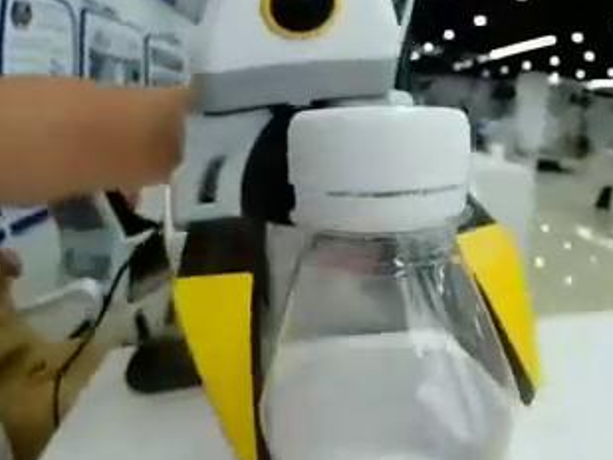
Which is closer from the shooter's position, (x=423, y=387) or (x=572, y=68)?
(x=423, y=387)

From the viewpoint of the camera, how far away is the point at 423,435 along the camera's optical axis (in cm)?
6.1

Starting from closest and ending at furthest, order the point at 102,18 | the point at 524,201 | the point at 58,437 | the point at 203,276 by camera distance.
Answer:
the point at 203,276
the point at 58,437
the point at 524,201
the point at 102,18

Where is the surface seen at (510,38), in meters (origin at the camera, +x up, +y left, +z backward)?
(2.614, -2.460, -4.623)

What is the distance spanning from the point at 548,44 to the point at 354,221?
19.138ft

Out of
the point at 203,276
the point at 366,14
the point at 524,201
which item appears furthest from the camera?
the point at 524,201

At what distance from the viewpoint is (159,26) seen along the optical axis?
3341 mm

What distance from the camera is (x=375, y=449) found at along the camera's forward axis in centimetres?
6.2

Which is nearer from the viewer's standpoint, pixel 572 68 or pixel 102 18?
pixel 102 18

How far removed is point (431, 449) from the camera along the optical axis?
6.1 centimetres

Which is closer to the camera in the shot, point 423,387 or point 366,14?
point 423,387

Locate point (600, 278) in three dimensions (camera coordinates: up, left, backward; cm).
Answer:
(-25.9, -192.4, -228.7)

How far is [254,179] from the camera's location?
0.464ft

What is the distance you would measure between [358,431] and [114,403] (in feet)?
1.156

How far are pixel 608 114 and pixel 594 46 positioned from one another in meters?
0.952

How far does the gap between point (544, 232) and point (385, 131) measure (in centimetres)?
378.6

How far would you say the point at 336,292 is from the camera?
6.6 cm

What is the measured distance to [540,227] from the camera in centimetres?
344.6

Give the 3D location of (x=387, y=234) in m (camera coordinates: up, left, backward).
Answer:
(-0.001, -0.012, -0.062)

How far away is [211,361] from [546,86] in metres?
5.717

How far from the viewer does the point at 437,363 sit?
2.43 inches

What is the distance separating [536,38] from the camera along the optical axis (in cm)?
447.9

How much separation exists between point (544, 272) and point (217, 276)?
2852 millimetres
